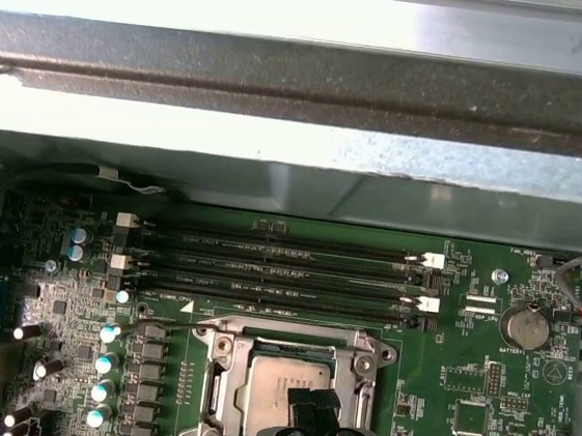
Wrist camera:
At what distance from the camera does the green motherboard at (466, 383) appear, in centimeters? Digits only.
20.3
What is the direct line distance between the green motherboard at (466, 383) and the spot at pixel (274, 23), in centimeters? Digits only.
22.6
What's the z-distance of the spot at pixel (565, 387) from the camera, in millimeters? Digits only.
204
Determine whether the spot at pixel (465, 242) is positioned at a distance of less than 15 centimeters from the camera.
No
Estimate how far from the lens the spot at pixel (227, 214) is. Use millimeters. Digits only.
211
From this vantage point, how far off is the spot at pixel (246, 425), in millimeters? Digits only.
193
